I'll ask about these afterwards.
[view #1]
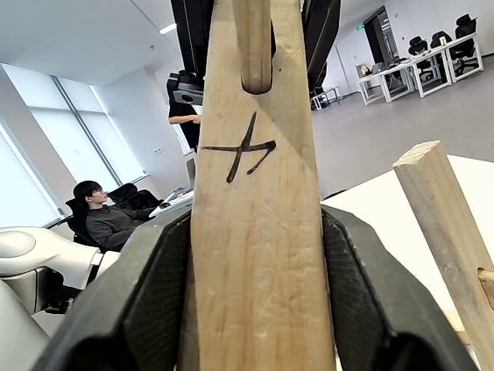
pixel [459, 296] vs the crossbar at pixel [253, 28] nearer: The crossbar at pixel [253, 28].
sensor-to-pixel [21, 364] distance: 206 mm.
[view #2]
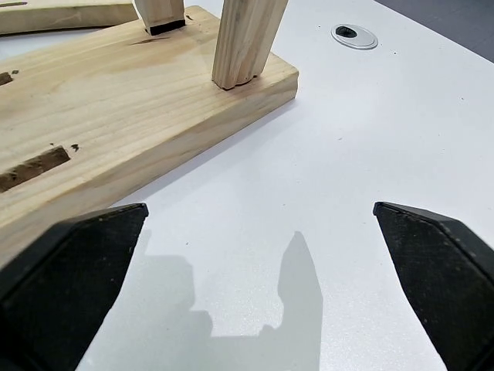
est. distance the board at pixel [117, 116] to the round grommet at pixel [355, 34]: 295 mm.
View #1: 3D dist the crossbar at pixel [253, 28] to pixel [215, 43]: 34 mm.
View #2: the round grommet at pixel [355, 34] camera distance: 292 mm.
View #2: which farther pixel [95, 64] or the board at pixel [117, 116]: Pixel [95, 64].
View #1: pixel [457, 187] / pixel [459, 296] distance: 77 mm.
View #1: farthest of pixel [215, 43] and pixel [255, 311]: Pixel [215, 43].
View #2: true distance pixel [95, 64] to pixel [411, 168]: 256 mm.
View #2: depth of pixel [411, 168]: 186 mm.
